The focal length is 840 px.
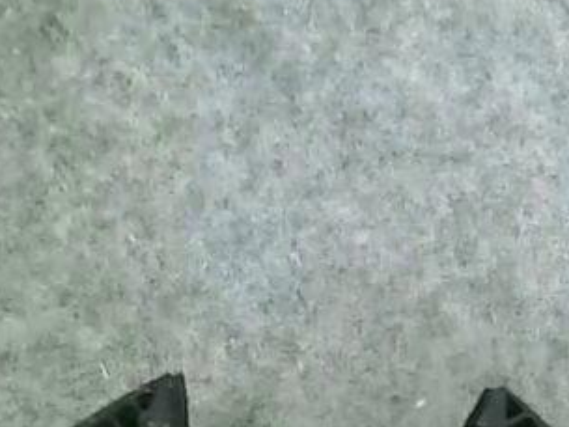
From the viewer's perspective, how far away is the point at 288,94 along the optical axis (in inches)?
6.88

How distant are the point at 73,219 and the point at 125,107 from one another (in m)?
0.025

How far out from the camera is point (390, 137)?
0.179 metres

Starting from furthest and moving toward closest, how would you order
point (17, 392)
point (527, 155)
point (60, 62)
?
point (527, 155) → point (60, 62) → point (17, 392)

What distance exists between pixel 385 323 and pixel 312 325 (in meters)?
0.015

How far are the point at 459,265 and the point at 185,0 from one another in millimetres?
78

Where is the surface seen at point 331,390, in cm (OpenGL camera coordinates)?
(0.9, -3.4, -15.8)

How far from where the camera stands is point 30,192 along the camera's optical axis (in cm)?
15.3

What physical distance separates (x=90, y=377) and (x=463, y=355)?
74 mm

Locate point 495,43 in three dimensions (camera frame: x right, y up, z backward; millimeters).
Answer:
(47, 38, -194)

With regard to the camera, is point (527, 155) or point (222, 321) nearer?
point (222, 321)

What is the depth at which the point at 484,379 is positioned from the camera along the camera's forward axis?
0.168 meters

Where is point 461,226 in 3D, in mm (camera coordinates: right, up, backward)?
(37, -3, -177)

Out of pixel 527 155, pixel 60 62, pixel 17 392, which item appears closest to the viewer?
pixel 17 392

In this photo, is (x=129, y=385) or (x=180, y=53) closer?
(x=129, y=385)

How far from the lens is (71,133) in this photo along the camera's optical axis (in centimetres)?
15.9

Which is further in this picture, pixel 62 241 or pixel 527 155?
pixel 527 155

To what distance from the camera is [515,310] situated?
0.175 m

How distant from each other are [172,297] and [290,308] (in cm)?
2.3

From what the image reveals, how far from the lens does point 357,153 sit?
0.175m

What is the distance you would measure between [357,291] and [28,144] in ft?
0.225

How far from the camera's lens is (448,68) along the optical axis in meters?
0.188

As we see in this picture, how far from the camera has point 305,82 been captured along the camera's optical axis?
177 mm
